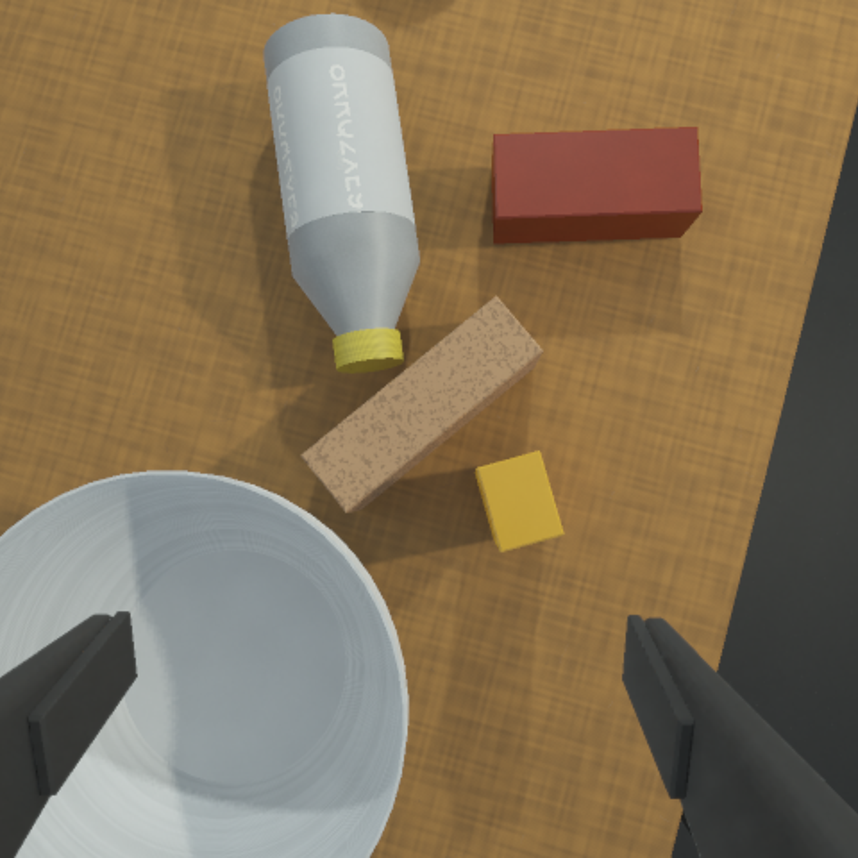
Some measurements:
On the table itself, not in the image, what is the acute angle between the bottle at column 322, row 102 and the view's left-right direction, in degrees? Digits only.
82
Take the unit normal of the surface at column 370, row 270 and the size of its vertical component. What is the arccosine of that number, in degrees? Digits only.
35
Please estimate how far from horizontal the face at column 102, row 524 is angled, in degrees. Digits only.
69
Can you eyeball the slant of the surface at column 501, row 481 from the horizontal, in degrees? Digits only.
0
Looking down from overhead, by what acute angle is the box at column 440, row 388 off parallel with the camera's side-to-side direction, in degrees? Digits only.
39
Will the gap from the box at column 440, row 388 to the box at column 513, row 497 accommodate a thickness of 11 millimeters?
Yes
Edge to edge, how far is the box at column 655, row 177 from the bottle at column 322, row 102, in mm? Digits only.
36
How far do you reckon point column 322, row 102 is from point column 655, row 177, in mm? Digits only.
147
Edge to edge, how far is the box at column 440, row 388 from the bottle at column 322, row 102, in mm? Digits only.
6
